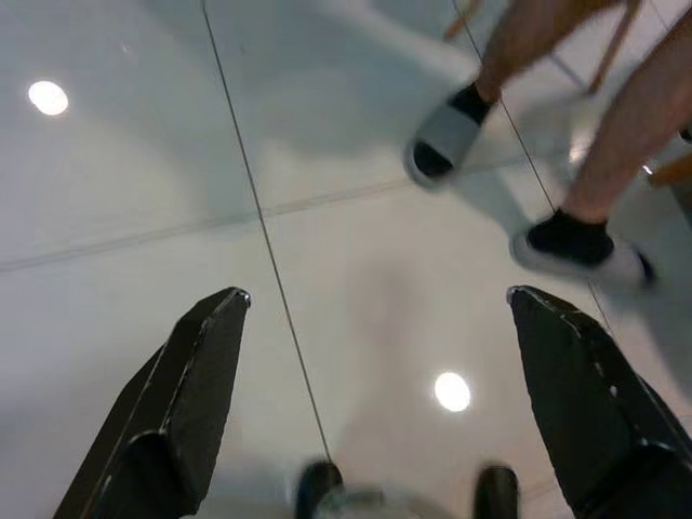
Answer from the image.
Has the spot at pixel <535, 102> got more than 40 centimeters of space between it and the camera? Yes.
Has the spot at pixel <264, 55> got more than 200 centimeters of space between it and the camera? No.
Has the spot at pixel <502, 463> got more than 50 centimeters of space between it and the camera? Yes.
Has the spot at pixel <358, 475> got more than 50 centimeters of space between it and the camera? Yes.
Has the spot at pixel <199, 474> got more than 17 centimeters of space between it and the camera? No.
